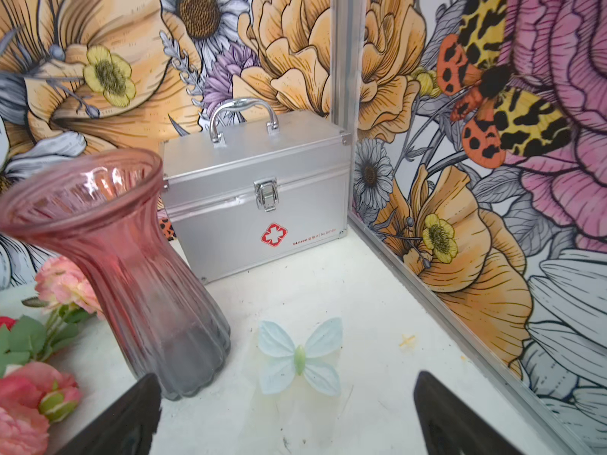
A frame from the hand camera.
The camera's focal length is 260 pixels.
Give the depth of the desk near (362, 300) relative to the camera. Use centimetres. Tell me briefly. Roughly 34.5 centimeters from the viewpoint.
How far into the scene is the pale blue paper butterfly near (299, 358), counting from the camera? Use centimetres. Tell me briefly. Maybe 28.4 centimeters.
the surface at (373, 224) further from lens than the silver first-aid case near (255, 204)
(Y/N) Y
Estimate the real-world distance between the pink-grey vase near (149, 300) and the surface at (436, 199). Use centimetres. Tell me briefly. Around 35.0 centimeters, point to point.
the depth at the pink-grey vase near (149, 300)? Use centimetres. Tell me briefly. Roughly 18.9 centimeters.
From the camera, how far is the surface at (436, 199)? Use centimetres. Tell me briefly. About 35.4 centimeters.
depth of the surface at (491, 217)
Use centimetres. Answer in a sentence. I'd say 28.4 centimeters.
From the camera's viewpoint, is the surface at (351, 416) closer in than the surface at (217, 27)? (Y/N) Y
